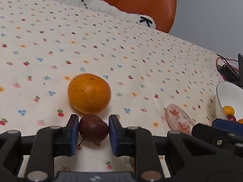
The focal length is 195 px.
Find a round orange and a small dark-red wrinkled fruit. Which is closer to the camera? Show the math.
Round orange: pixel (89, 93), depth ≈ 17.9 cm
Small dark-red wrinkled fruit: pixel (93, 128), depth ≈ 14.5 cm
Depths: 14.5 < 17.9
Closer: small dark-red wrinkled fruit
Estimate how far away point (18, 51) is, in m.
0.239
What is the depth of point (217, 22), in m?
1.097
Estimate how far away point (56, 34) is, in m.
0.304
